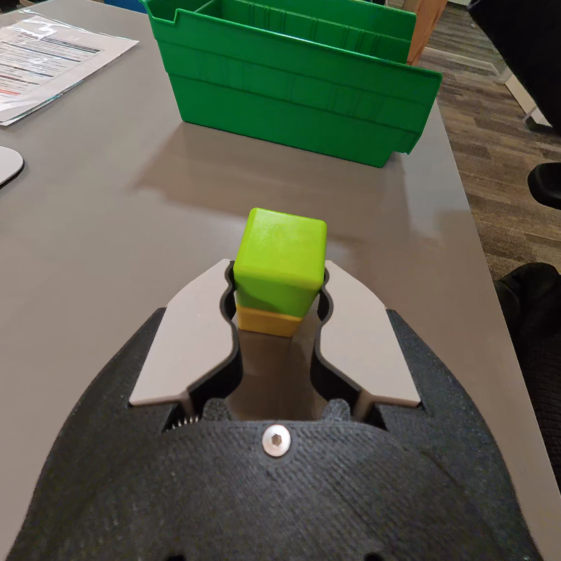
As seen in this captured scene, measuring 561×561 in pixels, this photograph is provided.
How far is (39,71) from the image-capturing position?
1.037ft

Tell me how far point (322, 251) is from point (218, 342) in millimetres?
64

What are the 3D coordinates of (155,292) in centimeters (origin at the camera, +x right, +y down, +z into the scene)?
(-9.7, 1.0, 18.1)

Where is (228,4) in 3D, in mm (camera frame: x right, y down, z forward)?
(-75, -396, 337)

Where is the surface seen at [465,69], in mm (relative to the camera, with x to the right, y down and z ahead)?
(2203, -2505, 2801)

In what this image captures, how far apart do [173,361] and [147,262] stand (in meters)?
0.150

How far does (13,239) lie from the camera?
18.8 cm

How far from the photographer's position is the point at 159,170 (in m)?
0.251

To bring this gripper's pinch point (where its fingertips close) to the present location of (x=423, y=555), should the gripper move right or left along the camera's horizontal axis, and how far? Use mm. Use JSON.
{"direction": "right", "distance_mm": 24}

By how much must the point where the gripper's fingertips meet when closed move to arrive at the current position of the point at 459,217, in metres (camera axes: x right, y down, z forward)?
(0.210, -0.063, 0.129)

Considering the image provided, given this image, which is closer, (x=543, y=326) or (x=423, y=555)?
(x=423, y=555)

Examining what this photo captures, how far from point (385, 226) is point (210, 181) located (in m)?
0.193

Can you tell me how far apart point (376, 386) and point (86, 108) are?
0.422 m

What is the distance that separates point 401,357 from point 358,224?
0.653 ft

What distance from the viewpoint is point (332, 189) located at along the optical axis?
0.271 metres

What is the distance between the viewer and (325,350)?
0.244 feet

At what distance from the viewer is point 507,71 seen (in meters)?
2.674

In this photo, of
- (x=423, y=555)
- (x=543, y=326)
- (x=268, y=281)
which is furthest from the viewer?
(x=543, y=326)

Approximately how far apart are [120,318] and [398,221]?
10.85 inches

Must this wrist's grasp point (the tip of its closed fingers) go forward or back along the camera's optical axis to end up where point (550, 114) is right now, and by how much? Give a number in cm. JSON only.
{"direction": "forward", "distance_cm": 9.6}

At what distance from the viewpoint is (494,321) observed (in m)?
0.206

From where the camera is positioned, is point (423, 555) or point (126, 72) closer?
point (423, 555)

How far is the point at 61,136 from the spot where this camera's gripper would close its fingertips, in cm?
30.3

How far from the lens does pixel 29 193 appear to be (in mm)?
213

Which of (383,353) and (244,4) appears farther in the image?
(244,4)

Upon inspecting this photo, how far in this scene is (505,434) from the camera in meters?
0.161

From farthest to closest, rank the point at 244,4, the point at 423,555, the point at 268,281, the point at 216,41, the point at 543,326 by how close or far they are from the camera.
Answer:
the point at 244,4 > the point at 543,326 > the point at 216,41 > the point at 268,281 > the point at 423,555
